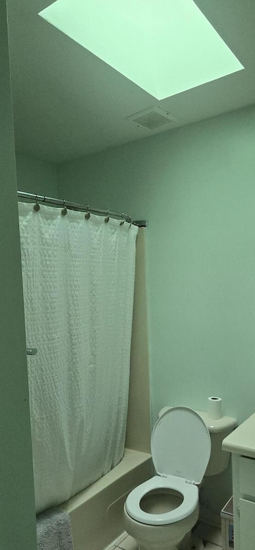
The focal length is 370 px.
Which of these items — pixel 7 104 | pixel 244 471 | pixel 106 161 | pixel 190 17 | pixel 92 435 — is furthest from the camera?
pixel 106 161

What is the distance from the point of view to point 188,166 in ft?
7.39

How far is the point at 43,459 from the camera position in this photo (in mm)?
1728

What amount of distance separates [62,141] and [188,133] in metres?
0.80

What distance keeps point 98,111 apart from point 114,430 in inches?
72.8

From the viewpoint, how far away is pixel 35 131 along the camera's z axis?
2.31m

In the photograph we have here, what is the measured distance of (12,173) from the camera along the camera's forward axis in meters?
0.81

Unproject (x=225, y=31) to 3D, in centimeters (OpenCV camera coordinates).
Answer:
(38, -92, 149)

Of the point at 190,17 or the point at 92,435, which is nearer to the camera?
the point at 190,17

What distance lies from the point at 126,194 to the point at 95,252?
2.04 ft

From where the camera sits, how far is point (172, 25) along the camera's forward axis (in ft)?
5.84

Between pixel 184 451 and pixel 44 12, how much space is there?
2095mm

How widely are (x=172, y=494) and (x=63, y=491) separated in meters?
0.59

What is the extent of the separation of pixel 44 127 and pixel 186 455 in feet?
6.76

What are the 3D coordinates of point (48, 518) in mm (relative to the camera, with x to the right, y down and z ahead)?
(-381, 1180, 1675)

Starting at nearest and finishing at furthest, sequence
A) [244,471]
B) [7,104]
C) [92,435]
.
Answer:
1. [7,104]
2. [244,471]
3. [92,435]

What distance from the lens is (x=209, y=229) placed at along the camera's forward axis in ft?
7.11

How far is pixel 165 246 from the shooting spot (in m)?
2.37

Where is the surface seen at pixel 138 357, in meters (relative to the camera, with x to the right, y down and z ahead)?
(0.08, 0.57, 2.45)

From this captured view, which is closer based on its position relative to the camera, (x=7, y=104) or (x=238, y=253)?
(x=7, y=104)

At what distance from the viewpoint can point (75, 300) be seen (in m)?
1.96

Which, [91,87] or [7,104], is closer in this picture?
[7,104]

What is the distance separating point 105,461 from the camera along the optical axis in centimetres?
215
